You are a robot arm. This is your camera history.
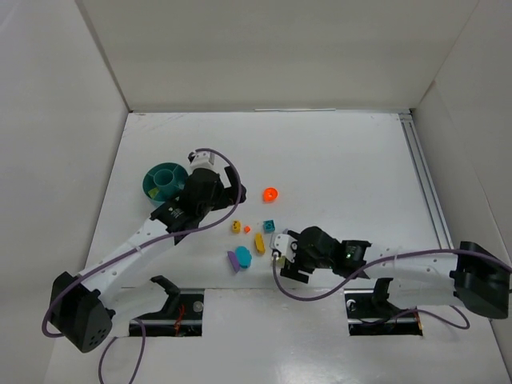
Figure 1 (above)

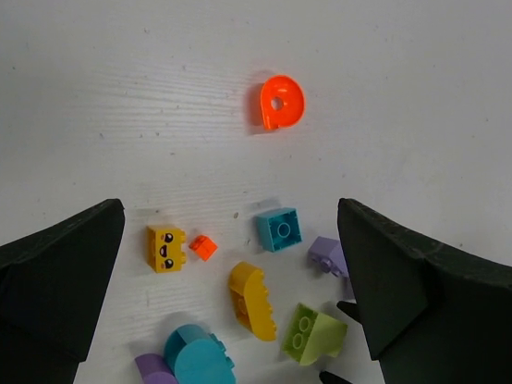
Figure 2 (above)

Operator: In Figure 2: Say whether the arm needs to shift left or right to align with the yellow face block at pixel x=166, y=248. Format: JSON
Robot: {"answer": "left"}
